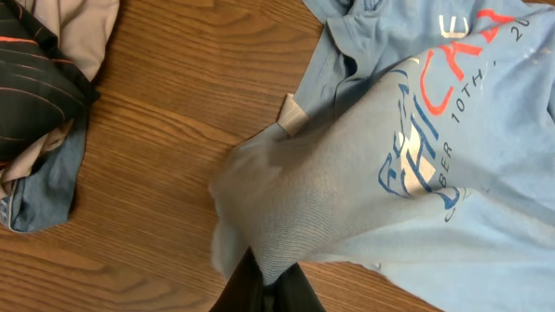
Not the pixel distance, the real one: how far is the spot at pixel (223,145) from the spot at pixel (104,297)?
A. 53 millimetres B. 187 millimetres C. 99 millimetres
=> B. 187 millimetres
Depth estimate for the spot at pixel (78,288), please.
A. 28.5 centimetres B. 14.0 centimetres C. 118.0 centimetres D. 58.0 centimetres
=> A. 28.5 centimetres
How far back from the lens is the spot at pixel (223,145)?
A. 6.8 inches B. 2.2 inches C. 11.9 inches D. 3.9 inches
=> C. 11.9 inches
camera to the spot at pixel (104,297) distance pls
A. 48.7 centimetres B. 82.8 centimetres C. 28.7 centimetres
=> C. 28.7 centimetres
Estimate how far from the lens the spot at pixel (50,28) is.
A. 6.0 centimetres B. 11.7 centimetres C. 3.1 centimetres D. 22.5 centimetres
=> D. 22.5 centimetres
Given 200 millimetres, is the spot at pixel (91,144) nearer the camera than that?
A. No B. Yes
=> A. No
